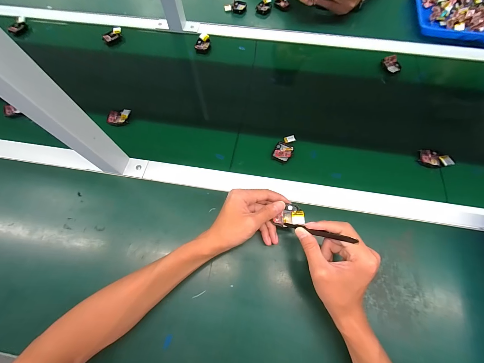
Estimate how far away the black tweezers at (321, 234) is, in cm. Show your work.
Edges: (283, 223), (358, 242)
True size across the line of sight ≈ 10.8 cm
Size in pixels = sqrt((358 - 283)^2 + (242 - 223)^2) = 77 px
Focal length ≈ 220 px
Distance from the camera = focal length * true size / size in pixels = 220 * 10.8 / 77 = 30.9 cm
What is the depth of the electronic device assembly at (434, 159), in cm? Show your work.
Edges: (417, 159), (455, 162)
True size across the line of sight ≈ 7.5 cm
Size in pixels = sqrt((455 - 417)^2 + (162 - 159)^2) = 38 px
Distance from the camera = focal length * true size / size in pixels = 220 * 7.5 / 38 = 43.4 cm
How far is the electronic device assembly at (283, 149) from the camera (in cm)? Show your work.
Edges: (293, 134), (279, 161)
True size across the line of sight ≈ 6.2 cm
Size in pixels = sqrt((293 - 279)^2 + (161 - 134)^2) = 30 px
Distance from the camera = focal length * true size / size in pixels = 220 * 6.2 / 30 = 45.5 cm
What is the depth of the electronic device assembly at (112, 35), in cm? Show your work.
Edges: (102, 40), (121, 30)
True size across the line of sight ≈ 5.7 cm
Size in pixels = sqrt((121 - 102)^2 + (40 - 30)^2) = 21 px
Distance from the camera = focal length * true size / size in pixels = 220 * 5.7 / 21 = 59.7 cm
